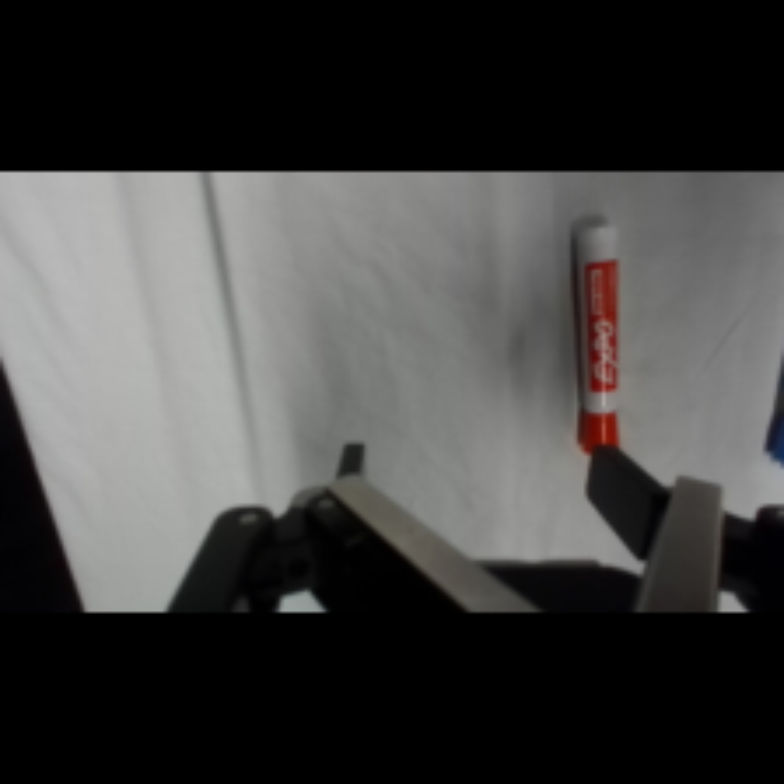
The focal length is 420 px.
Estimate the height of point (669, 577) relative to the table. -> 6.4 in
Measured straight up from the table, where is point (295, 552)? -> 5.7 in
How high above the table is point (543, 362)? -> 0.0 in
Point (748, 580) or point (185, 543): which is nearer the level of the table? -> point (185, 543)
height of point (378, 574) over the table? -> 6.1 in
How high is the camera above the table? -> 9.2 in
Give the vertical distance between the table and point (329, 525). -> 5.7 in
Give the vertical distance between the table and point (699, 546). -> 6.0 in
